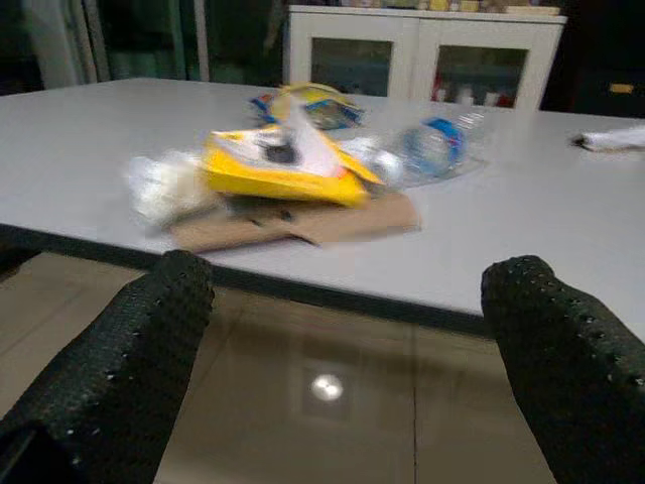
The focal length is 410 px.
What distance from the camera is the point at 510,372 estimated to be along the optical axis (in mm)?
87

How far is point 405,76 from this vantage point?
116.7cm

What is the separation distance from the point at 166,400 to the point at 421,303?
0.555 feet

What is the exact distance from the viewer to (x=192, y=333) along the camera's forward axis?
86mm

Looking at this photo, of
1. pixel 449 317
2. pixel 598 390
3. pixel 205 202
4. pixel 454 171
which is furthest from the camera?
pixel 454 171

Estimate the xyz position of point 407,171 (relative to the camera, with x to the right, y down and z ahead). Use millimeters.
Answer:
(80, -59, 372)

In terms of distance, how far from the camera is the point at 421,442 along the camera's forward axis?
0.907 meters

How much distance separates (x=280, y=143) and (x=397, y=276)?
0.185 metres

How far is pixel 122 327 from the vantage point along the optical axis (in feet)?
0.215

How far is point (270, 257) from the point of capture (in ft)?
0.812

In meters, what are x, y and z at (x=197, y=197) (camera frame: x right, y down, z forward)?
(-0.087, -0.028, 0.286)

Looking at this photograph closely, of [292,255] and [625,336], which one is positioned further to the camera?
[292,255]

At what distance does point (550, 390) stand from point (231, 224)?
0.224 meters

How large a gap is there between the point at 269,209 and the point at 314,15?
1.039 m

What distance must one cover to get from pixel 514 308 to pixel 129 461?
0.077 meters

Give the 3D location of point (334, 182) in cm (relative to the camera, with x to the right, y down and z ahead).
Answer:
(1.0, -4.0, 29.8)

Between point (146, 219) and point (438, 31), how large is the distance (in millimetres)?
1081

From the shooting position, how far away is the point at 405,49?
1.133m

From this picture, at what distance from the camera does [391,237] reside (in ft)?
0.917

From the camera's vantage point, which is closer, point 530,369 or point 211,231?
point 530,369

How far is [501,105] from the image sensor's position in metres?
1.151

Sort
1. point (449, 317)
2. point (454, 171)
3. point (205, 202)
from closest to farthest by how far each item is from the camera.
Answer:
point (449, 317)
point (205, 202)
point (454, 171)

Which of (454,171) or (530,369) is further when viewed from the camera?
(454,171)
